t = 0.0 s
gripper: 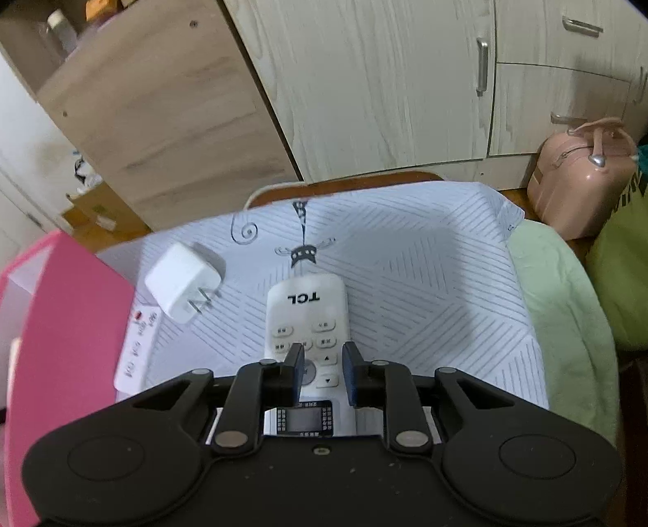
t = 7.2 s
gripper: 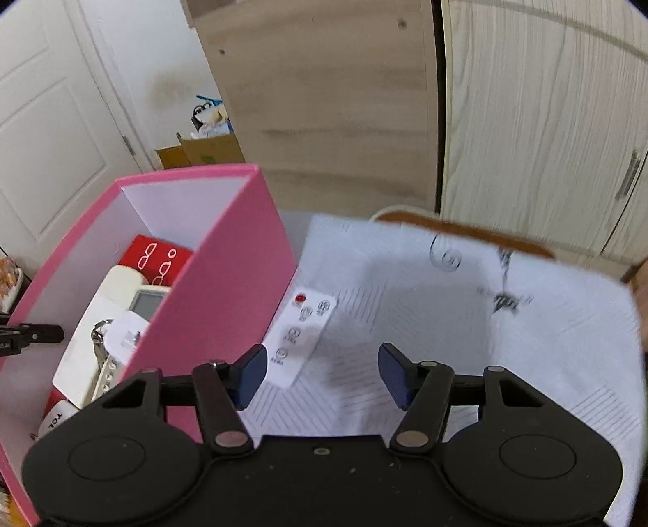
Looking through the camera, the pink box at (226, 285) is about 187 millimetres away.
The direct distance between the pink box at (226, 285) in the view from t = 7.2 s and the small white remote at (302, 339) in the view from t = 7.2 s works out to 80 millimetres.
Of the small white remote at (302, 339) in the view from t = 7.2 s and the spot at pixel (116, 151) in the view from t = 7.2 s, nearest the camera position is the small white remote at (302, 339) in the view from t = 7.2 s.
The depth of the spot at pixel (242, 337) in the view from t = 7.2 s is 212 millimetres.
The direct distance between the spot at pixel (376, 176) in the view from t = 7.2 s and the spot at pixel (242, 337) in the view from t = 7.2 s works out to 498 millimetres.
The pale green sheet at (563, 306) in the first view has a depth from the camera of 441 millimetres.
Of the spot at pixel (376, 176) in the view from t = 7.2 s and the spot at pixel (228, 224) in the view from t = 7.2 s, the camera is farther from the spot at pixel (376, 176) in the view from t = 7.2 s.
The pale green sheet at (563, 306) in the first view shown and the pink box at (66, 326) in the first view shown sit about 708 millimetres from each other.
